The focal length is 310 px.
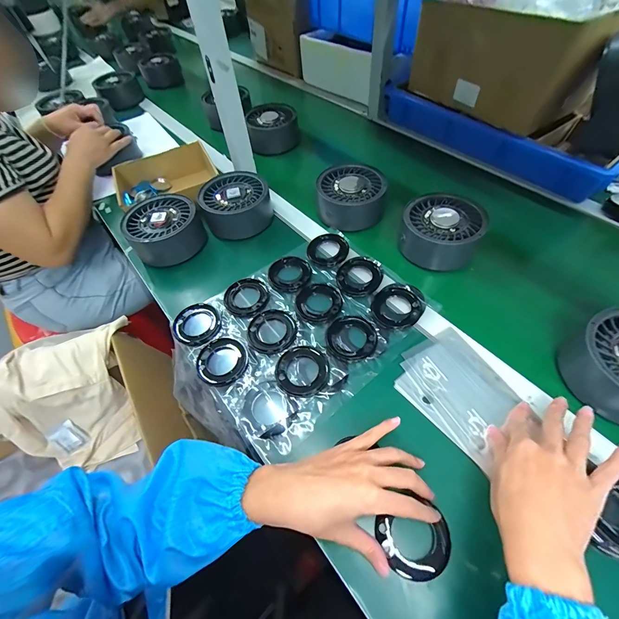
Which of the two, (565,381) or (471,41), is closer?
(565,381)

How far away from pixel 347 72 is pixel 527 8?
2.138ft

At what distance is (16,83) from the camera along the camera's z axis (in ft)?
3.357

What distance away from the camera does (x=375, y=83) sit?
83.2 cm

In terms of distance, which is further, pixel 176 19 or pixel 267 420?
pixel 176 19

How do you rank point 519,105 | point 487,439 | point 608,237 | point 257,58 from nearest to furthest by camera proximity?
point 487,439, point 519,105, point 608,237, point 257,58

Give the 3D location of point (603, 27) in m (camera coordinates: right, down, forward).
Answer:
(0.483, -0.464, 0.515)

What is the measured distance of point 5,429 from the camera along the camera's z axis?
651 mm

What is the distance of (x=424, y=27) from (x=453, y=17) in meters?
0.067

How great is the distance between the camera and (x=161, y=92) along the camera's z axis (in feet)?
4.251

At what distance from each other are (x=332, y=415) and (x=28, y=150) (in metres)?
0.834

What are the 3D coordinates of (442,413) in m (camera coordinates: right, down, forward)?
(0.176, 0.137, 0.412)

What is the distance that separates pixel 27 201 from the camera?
0.640 m

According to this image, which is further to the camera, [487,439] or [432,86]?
[432,86]

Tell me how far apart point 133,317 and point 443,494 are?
0.985m

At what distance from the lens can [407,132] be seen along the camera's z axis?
854 mm

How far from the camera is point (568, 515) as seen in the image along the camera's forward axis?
0.272 metres

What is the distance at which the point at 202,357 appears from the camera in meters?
0.482

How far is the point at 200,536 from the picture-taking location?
1.003 ft

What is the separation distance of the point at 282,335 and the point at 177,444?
0.205 m

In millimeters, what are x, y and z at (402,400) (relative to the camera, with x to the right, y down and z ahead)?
(129, 125, 432)

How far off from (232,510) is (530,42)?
862 millimetres

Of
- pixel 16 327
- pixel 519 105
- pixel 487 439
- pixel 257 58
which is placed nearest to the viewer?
pixel 487 439
